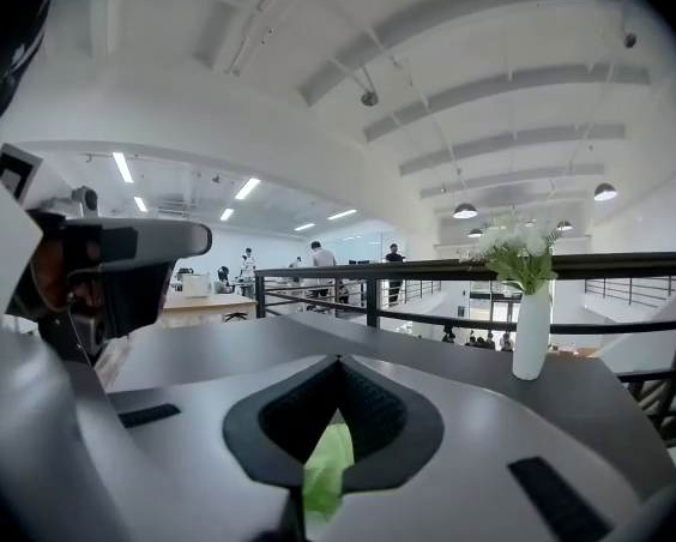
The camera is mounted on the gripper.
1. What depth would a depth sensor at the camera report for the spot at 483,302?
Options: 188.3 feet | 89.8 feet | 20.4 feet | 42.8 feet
20.4 feet
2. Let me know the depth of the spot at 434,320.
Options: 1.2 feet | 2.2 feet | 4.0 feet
2.2 feet
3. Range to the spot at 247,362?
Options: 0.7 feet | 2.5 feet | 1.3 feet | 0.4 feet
1.3 feet
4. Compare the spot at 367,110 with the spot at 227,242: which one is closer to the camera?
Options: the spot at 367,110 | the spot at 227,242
the spot at 367,110
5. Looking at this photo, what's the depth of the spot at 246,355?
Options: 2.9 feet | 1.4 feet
1.4 feet
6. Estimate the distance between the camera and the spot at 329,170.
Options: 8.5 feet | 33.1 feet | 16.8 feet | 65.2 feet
8.5 feet
